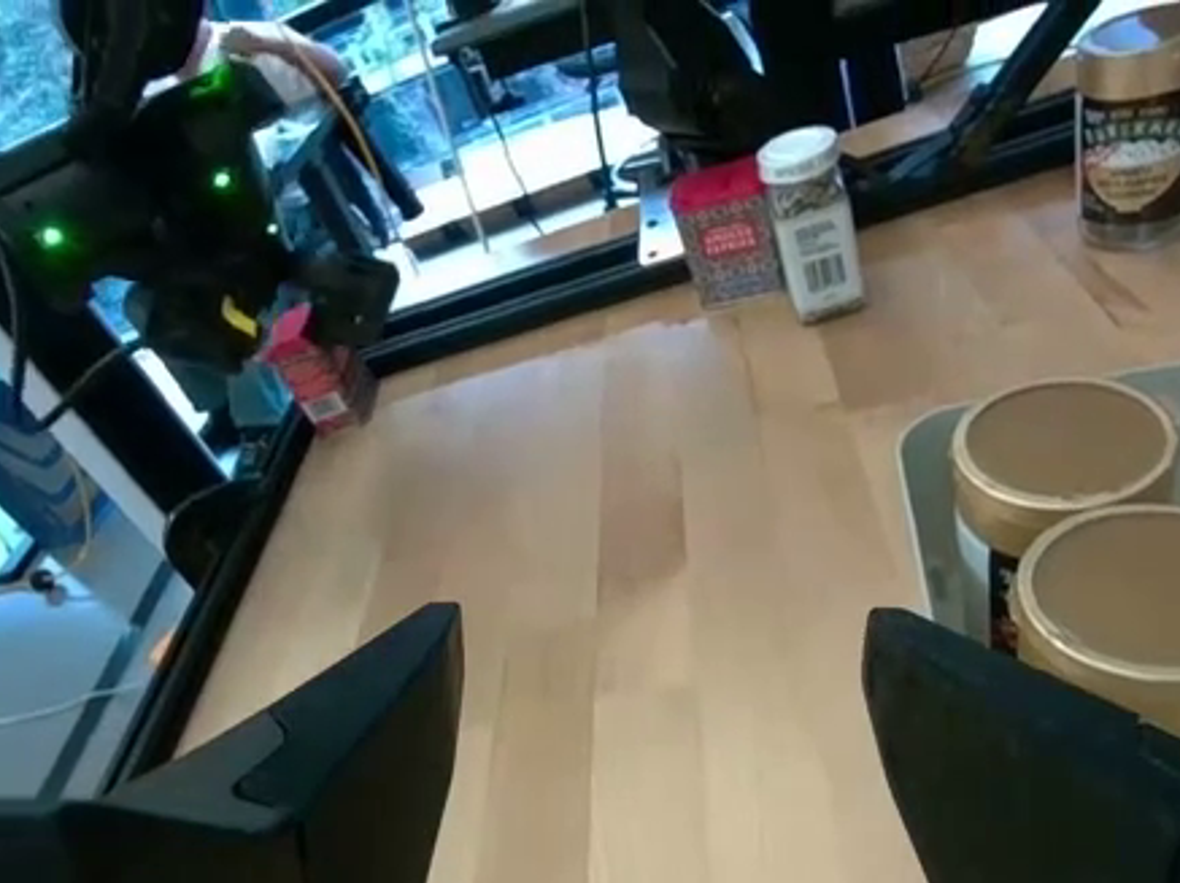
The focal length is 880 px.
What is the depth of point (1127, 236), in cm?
47.8
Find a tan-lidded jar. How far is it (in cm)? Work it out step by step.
Location: (1067, 444)
Endpoints: (962, 560), (1132, 390)
Span in pixels = √((1132 − 962)² + (560 − 390)²) = 240 px
Physical span ≈ 6.9 cm
Depth = focal length × physical span ÷ span in pixels = 880 × 6.9 ÷ 240 = 25.3 cm
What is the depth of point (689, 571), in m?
0.425
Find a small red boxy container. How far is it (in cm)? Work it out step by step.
Location: (719, 203)
Endpoints: (709, 169), (741, 298)
Span in pixels = √((741 − 709)² + (298 − 169)²) = 133 px
Physical span ≈ 8.6 cm
Depth = focal length × physical span ÷ span in pixels = 880 × 8.6 ÷ 133 = 56.9 cm
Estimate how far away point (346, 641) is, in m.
0.481
